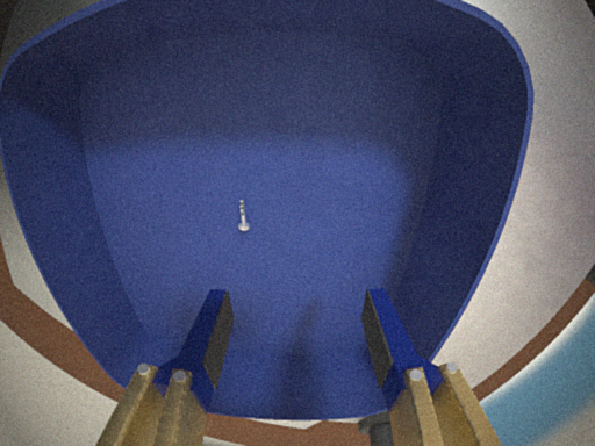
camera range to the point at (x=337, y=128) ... 149 mm
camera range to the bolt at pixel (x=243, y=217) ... 171 mm
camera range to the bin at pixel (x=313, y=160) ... 158 mm
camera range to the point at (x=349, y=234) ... 183 mm
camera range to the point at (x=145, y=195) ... 167 mm
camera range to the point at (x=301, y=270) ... 198 mm
